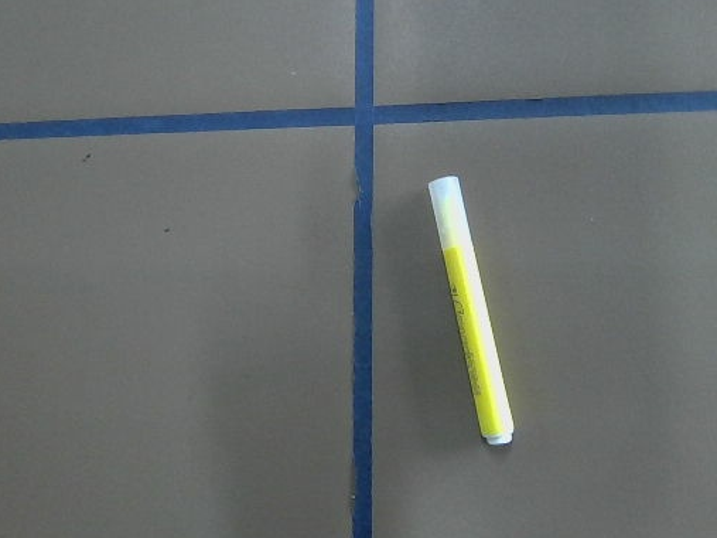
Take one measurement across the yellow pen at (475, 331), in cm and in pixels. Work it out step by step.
Physical span ≈ 13.3 cm
Edges: (442, 179), (500, 444)
Span in pixels = √((500 − 442)² + (444 − 179)²) = 271 px
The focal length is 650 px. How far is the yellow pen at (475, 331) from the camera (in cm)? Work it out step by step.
Distance from the camera = focal length × physical span / span in pixels = 650 × 13.3 / 271 = 31.9 cm
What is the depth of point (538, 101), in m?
0.339
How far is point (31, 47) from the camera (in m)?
0.386
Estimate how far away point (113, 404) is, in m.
0.357
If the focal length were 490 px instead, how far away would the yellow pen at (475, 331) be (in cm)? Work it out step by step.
Distance from the camera = focal length × physical span / span in pixels = 490 × 13.3 / 271 = 24.0 cm
